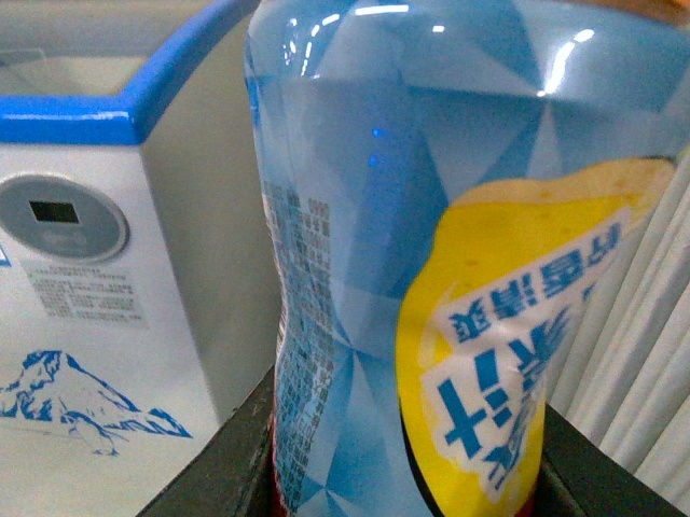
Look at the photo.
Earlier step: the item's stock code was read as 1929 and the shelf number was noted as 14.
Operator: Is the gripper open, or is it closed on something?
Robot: Closed on an object
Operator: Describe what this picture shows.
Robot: A black gripper holds up a shiny blue package with a yellow patch and Chinese writing, with a white, blue-rimmed freezer and pale vertical folds like a curtain behind it.
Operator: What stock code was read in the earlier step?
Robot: The stock code was 1929.
Operator: Compute the depth of the fridge at pixel (76,248) in camera coordinates. I need it in cm.
Robot: 32.6
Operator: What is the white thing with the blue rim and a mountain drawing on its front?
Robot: A chest freezer
